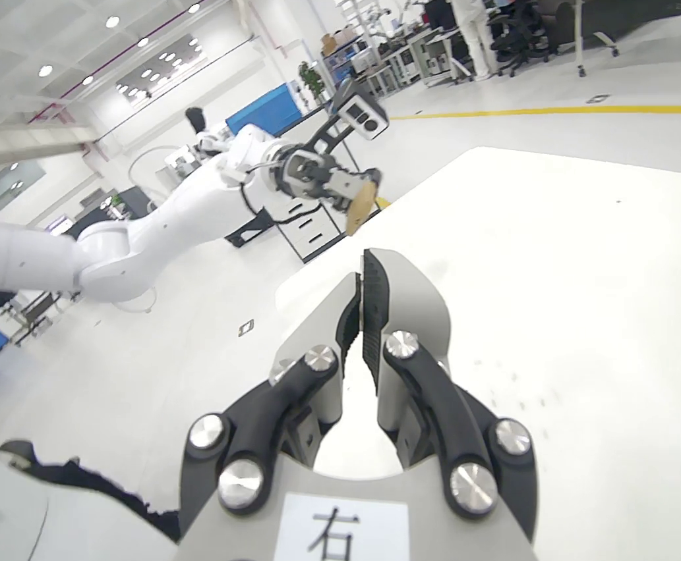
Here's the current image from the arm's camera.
how far is the spot at (655, 70) from the spot at (221, 336) in real life
approx. 3.70m
In this picture, how far from the camera is the spot at (221, 336)?
approx. 2.51m
Estimate depth: the spot at (67, 4).
approx. 3.57m
What depth does the camera see the spot at (546, 355) at?
approx. 0.29m
Order the spot at (240, 149) and the spot at (503, 91) by distance to the camera: which is closest?
the spot at (240, 149)
Compute the depth of the spot at (655, 70) in camera coordinates.
approx. 1.87m
